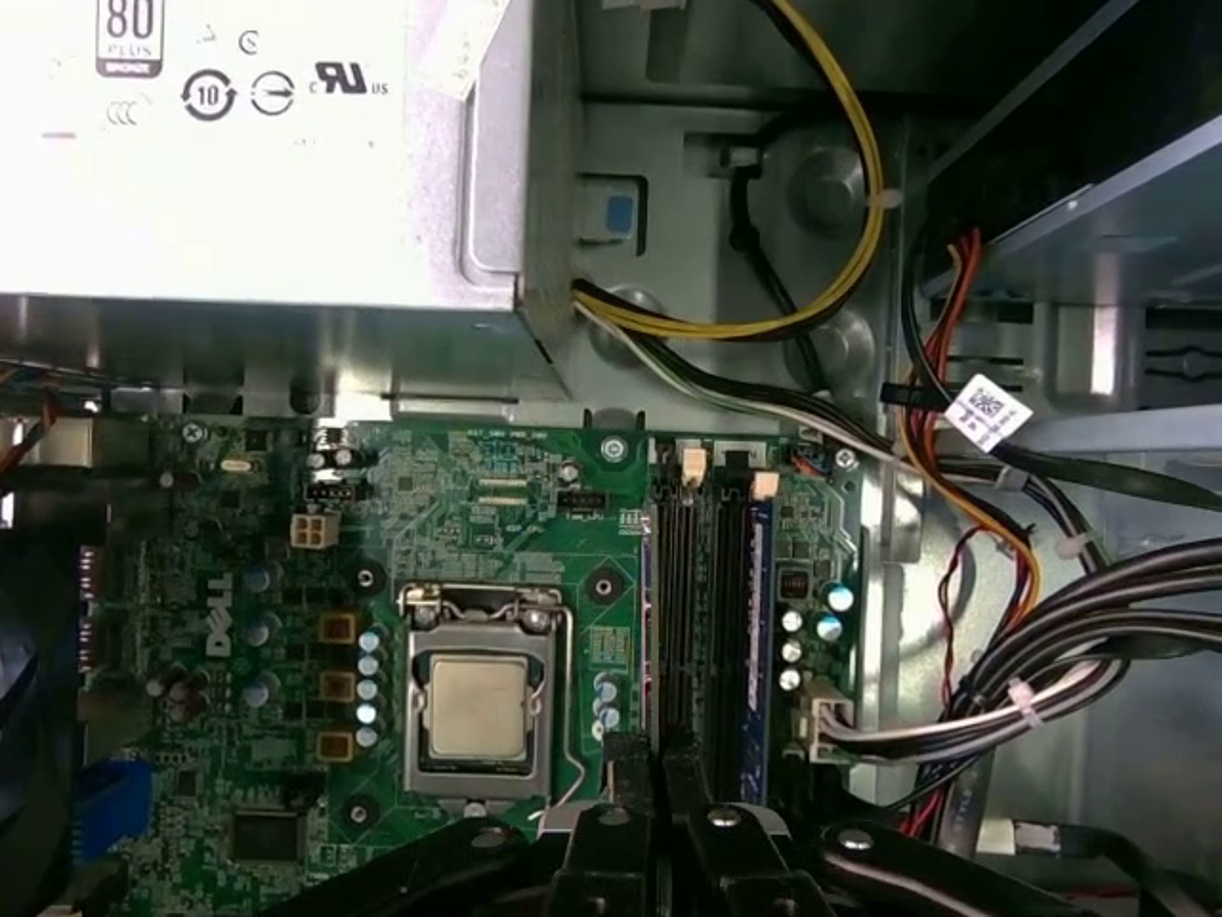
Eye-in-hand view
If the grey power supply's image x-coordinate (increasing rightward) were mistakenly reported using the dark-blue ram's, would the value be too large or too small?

too large

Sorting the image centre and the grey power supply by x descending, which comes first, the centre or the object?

the centre

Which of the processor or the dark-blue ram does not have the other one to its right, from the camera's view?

the dark-blue ram

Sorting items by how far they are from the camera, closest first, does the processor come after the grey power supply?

yes

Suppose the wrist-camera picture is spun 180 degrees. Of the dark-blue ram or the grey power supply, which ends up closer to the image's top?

the dark-blue ram

